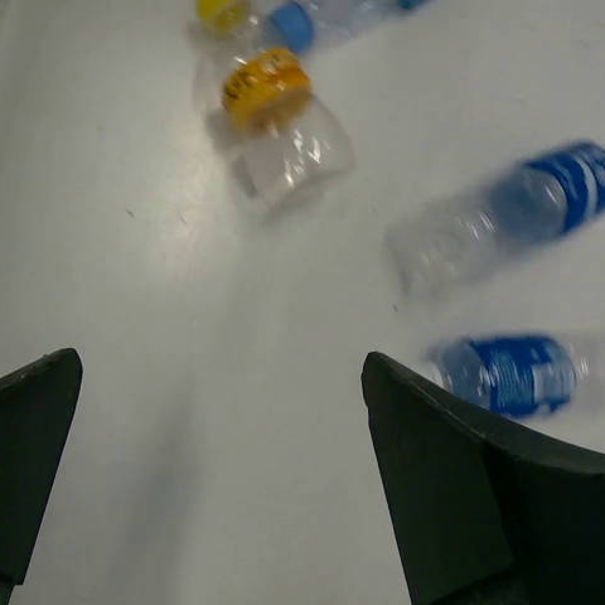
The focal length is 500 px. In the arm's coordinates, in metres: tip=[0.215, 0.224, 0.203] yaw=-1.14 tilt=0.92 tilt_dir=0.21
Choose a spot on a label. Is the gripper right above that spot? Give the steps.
Label: at (531, 371)
Going straight down, the gripper lands at: (156, 332)
Gap right in the image ≈ 0.242 m
Gap up in the image ≈ -0.026 m
Image right, in the arm's axes = (cos(yaw), sin(yaw)) = (cos(-1.14), sin(-1.14)) = (0.418, -0.909)
Image up, in the arm's axes = (-sin(yaw), cos(yaw)) = (0.909, 0.418)
Move = gap right × image right + gap up × image up = 0.242 × (0.418, -0.909) + (-0.026) × (0.909, 0.418) = (0.078, -0.231) m
New position = tip + move = (0.215, 0.224) + (0.078, -0.231) = (0.293, -0.007) m
Distance to move = √(0.078² + (-0.231)²) = 0.244 m
Lined up (within 0.02 m)? 0.244 ≥ 0.02, so no
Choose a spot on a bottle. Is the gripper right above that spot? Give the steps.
Bottle: at (552, 194)
Going straight down, the gripper lands at: (156, 332)
Gap right in the image ≈ 0.267 m
Gap up in the image ≈ 0.095 m
Image right, in the arm's axes = (cos(yaw), sin(yaw)) = (cos(-1.14), sin(-1.14)) = (0.418, -0.909)
Image up, in the arm's axes = (-sin(yaw), cos(yaw)) = (0.909, 0.418)
Move = gap right × image right + gap up × image up = 0.267 × (0.418, -0.909) + 0.095 × (0.909, 0.418) = (0.198, -0.203) m
New position = tip + move = (0.215, 0.224) + (0.198, -0.203) = (0.413, 0.021) m
Distance to move = √(0.198² + (-0.203)²) = 0.284 m
Lined up (within 0.02 m)? 0.284 ≥ 0.02, so no
